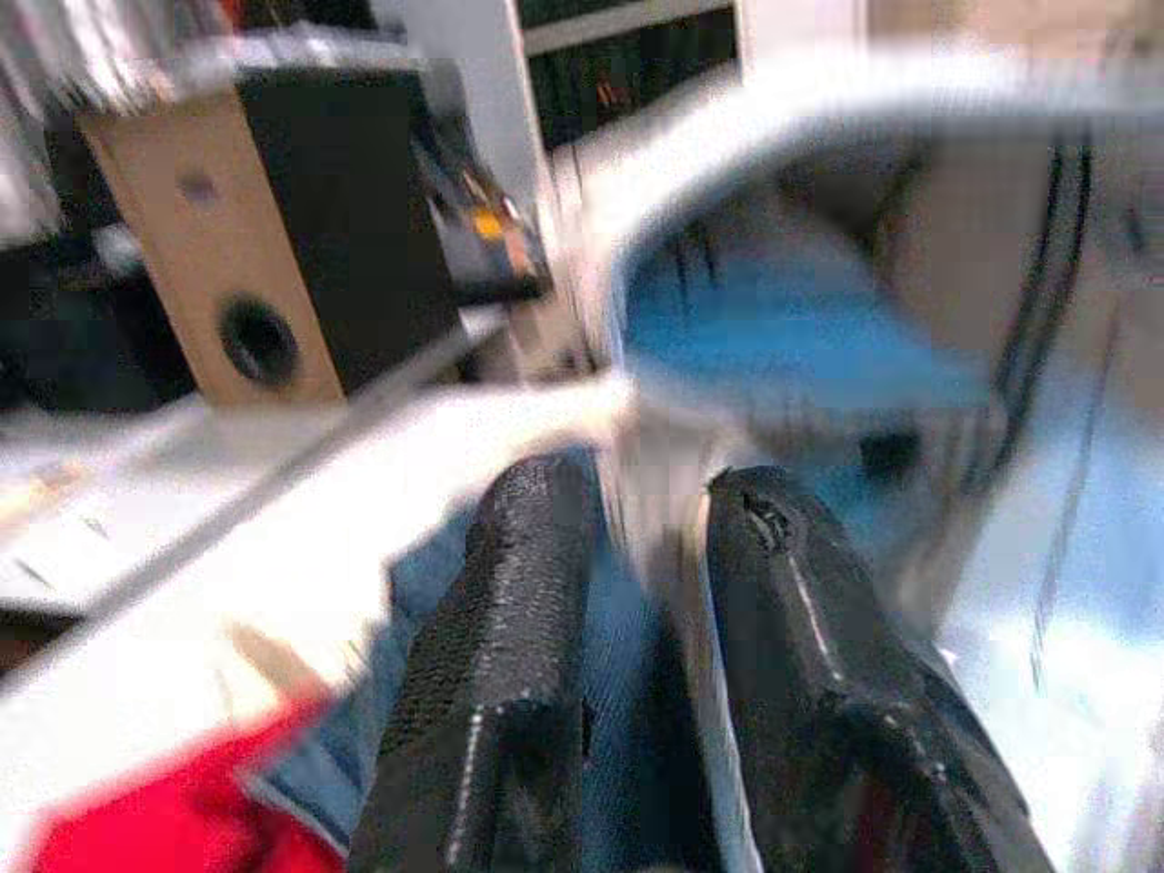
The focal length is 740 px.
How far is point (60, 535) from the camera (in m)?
0.653
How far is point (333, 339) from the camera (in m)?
0.807
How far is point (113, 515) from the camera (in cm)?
67.5
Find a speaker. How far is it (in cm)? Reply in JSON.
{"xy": [273, 200], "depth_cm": 74.2}
